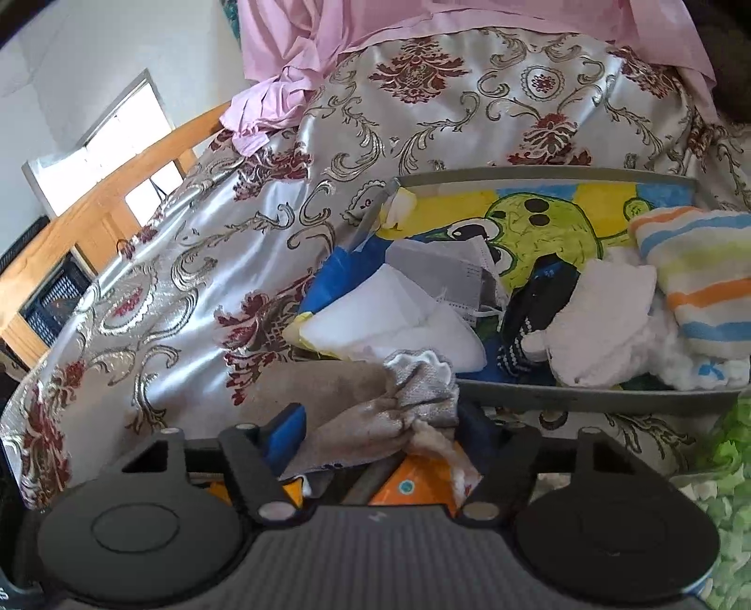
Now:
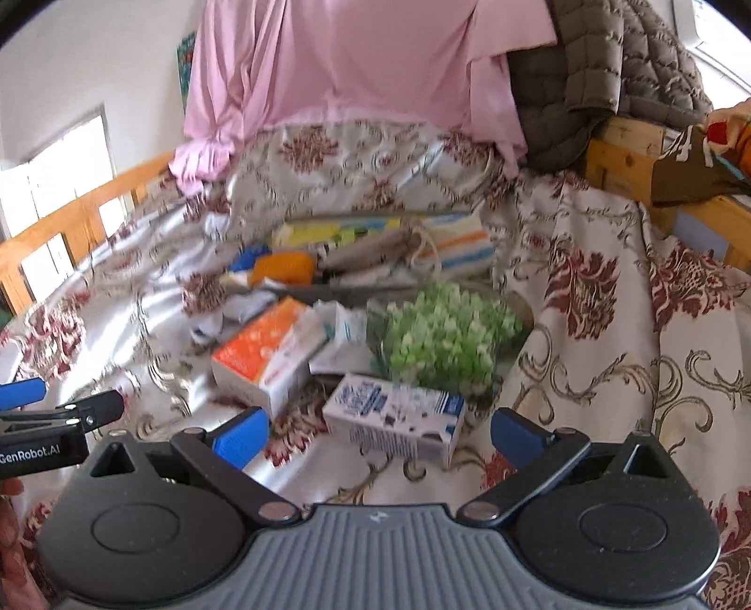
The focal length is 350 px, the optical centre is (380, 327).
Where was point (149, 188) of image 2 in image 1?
[197, 153]
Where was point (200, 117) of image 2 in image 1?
[261, 54]
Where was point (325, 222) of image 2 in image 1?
[468, 185]
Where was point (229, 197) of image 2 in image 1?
[305, 150]
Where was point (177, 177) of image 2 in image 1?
[234, 131]
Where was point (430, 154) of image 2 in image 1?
[609, 74]
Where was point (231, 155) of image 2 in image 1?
[306, 92]
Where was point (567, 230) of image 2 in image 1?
out of view
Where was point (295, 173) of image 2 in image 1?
[403, 104]
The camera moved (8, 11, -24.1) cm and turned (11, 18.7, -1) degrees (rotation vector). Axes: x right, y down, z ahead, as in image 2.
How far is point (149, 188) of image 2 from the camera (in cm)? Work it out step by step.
Same point in image 1: (197, 153)
Lens distortion: too large to triangulate
Depth ~ 71.7 cm
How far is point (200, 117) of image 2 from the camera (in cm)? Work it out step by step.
Same point in image 1: (261, 54)
Lens distortion: too large to triangulate
Depth ~ 95.7 cm
